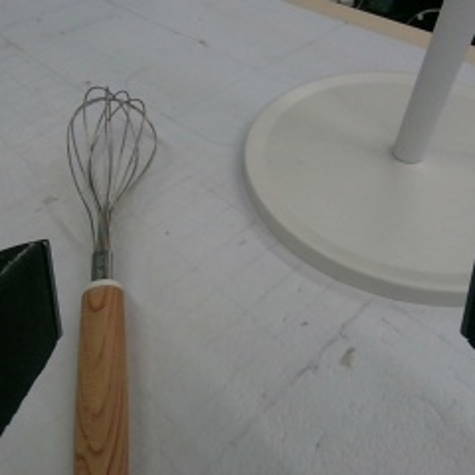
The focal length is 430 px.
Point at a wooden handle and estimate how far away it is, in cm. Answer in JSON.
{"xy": [101, 418], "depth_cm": 16.6}
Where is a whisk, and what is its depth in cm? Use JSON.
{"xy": [109, 125], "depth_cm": 32.6}
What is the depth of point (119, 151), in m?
0.305
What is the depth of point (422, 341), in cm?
19.9
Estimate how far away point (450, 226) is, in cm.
22.8
